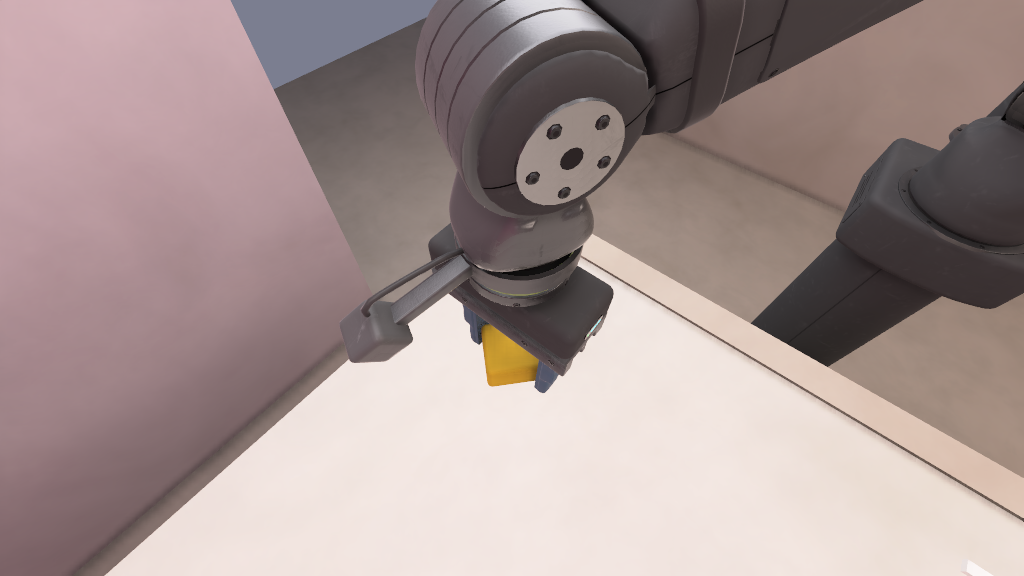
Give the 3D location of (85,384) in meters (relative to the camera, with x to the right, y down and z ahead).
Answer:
(-0.828, 0.187, 0.793)

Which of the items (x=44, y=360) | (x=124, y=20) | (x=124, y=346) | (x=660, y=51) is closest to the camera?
(x=660, y=51)

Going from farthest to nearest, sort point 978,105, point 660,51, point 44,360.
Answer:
point 978,105 → point 44,360 → point 660,51

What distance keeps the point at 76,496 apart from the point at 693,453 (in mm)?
1280

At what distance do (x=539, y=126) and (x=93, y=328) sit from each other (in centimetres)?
100.8

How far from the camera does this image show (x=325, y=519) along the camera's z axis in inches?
17.42

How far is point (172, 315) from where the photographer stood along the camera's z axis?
0.856 m

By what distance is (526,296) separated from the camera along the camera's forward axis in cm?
21.8

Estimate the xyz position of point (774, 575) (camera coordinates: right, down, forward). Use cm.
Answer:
(27.0, 29.6, 42.0)

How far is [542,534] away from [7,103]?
85.9cm

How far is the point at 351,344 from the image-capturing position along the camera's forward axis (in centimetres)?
19.5

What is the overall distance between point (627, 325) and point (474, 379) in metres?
0.230

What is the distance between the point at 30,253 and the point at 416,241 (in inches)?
42.45

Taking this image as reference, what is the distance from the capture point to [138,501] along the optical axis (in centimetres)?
104.8

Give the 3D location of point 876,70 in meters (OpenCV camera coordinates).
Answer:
(1.261, -0.753, 1.412)

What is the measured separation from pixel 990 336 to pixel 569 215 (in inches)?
82.04

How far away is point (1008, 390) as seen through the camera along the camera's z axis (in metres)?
1.319

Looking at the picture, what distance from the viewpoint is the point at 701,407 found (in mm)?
519

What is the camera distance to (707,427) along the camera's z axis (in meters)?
0.505

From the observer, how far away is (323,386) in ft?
1.728

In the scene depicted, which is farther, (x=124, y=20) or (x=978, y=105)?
(x=978, y=105)

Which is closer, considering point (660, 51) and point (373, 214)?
point (660, 51)
